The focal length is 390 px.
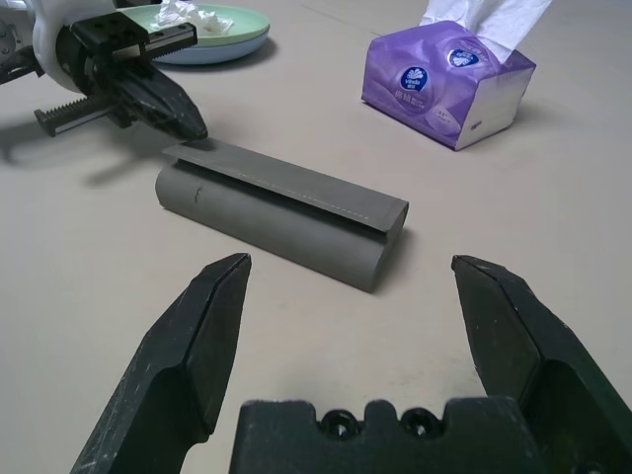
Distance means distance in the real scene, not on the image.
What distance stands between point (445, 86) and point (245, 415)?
32.2 cm

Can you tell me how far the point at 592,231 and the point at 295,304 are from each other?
21.4 cm

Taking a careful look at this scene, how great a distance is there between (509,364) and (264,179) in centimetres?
17.1

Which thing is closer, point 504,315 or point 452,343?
point 504,315

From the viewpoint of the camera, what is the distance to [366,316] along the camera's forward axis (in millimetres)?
202

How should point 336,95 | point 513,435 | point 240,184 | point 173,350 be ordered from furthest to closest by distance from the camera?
point 336,95, point 240,184, point 173,350, point 513,435

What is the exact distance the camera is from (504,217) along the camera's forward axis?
0.890 feet

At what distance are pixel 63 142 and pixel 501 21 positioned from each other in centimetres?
37.1

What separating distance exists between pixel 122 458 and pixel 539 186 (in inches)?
12.92

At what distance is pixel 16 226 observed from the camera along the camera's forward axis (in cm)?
23.4

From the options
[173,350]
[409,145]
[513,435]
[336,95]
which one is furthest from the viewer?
[336,95]

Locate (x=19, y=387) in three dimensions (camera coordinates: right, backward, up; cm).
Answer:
(-12.4, -16.3, -6.4)

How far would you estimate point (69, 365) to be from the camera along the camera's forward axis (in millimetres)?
171

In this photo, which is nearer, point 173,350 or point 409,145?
point 173,350

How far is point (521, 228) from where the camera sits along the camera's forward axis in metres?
0.263

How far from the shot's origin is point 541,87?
1.520 ft

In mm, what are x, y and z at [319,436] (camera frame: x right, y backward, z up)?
(1, -58, -30)

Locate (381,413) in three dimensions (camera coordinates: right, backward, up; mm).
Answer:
(11, -61, -28)

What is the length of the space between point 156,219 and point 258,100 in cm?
19.5

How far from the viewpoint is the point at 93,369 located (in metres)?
0.171

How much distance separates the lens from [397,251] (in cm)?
24.0

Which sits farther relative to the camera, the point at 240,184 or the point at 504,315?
the point at 240,184

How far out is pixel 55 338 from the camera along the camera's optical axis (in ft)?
0.594
